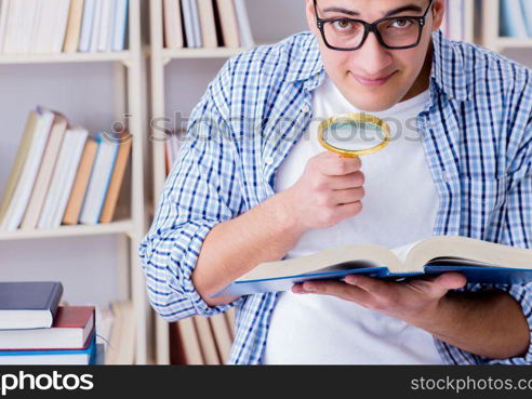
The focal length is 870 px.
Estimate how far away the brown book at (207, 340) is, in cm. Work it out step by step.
Opposite edges: (200, 316), (213, 364)
Physical size ≈ 14.8 cm
Apparent size = √((213 - 200)² + (364 - 316)²) = 50 px
Distance from the camera = focal length × physical size / apparent size = 870 × 14.8 / 50 = 257.5 cm
